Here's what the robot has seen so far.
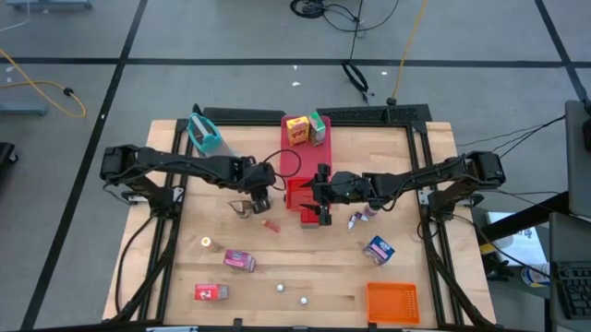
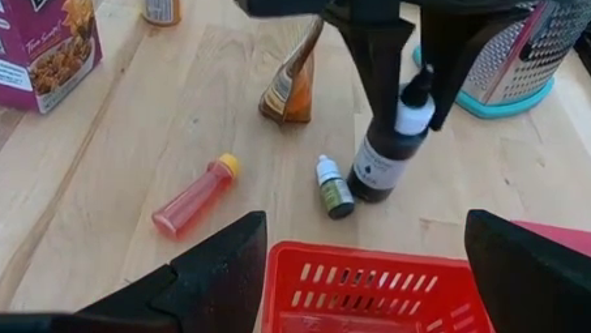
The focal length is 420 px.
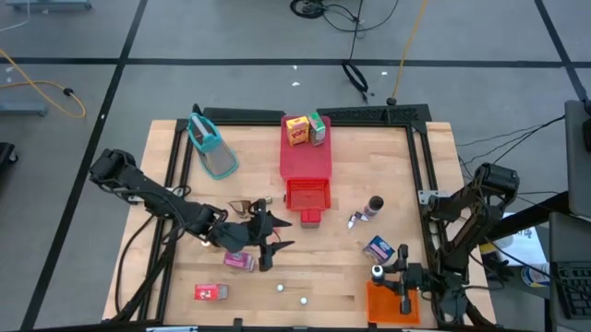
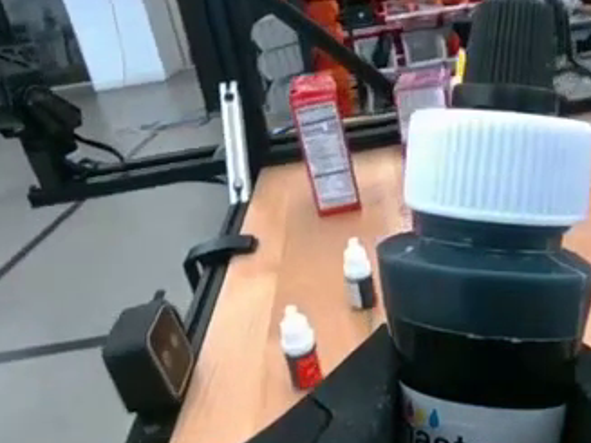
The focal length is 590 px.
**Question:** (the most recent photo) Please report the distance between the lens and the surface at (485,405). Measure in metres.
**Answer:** The range from the camera to the surface at (485,405) is 0.072 m.

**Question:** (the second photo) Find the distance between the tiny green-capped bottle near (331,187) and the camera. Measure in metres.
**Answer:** The tiny green-capped bottle near (331,187) has a depth from the camera of 0.289 m.

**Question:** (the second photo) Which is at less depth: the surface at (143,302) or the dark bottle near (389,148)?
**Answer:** Of the surface at (143,302) and the dark bottle near (389,148), nearest the camera position is the surface at (143,302).

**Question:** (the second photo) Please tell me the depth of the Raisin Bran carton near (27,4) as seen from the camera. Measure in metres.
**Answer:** The depth of the Raisin Bran carton near (27,4) is 0.247 m.

